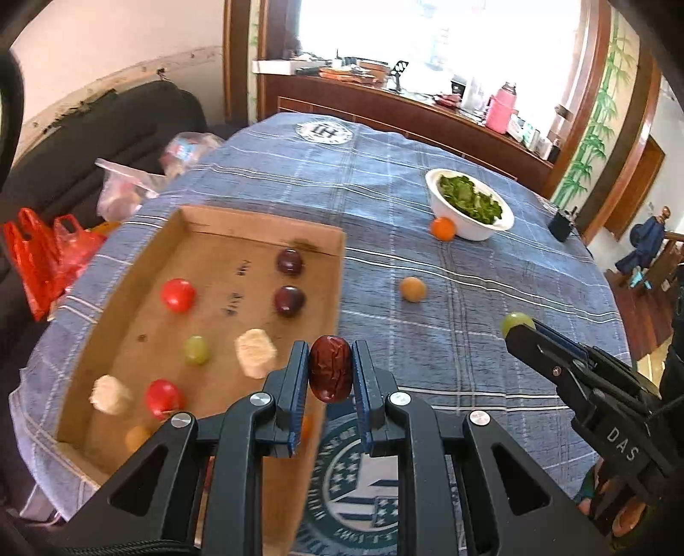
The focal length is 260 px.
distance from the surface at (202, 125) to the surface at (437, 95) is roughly 41 in
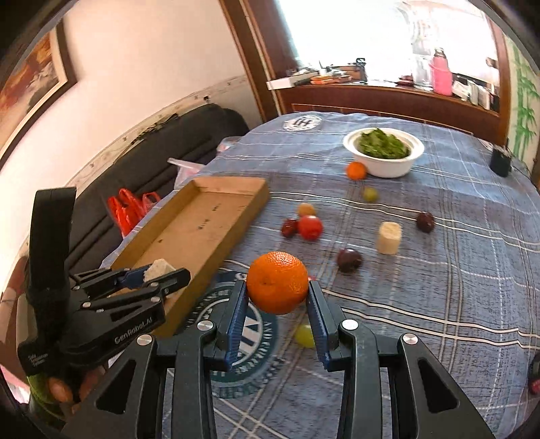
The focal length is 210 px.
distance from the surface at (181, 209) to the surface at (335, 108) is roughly 33 in
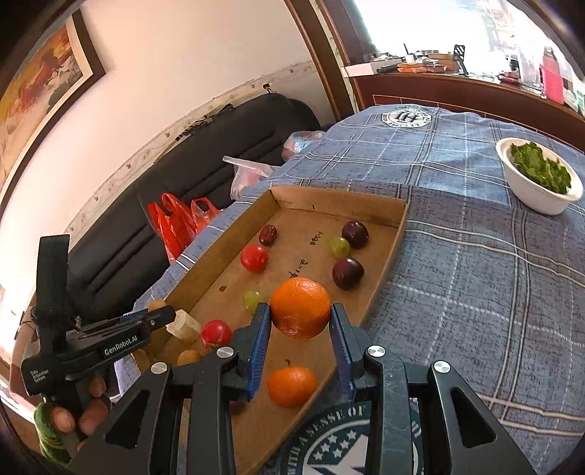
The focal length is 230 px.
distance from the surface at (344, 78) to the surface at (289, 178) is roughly 48 in
